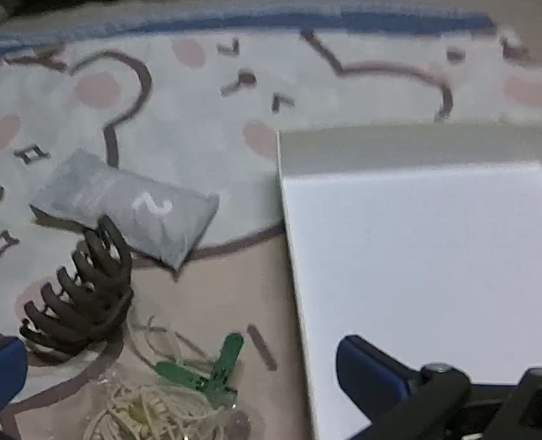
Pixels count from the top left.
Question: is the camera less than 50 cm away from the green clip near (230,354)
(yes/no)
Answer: Yes.

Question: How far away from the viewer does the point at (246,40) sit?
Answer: 47.8 cm.

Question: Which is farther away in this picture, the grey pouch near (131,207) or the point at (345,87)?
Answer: The point at (345,87).

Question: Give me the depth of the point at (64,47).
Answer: 47.5 cm.

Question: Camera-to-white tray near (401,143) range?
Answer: 38.1 cm.

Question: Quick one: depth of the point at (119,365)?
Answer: 28.9 cm.

